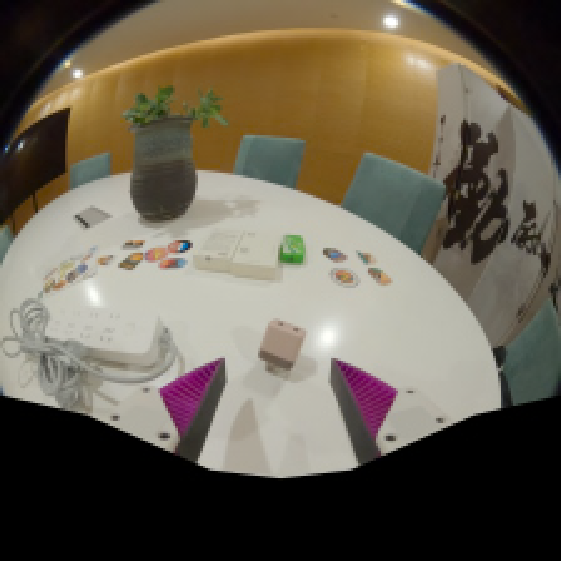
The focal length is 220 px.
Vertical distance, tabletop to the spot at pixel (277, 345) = 2.6 inches.
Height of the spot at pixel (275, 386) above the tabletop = 0.0 inches.
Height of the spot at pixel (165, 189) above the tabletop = 3.9 inches.
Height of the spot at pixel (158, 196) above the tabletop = 3.3 inches.
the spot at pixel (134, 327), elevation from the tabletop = 1.2 inches.
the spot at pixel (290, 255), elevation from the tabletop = 0.7 inches.
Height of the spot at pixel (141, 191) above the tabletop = 4.0 inches.
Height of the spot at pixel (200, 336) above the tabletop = 0.0 inches.
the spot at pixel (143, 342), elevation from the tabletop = 1.2 inches.
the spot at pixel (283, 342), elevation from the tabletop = 2.8 inches.
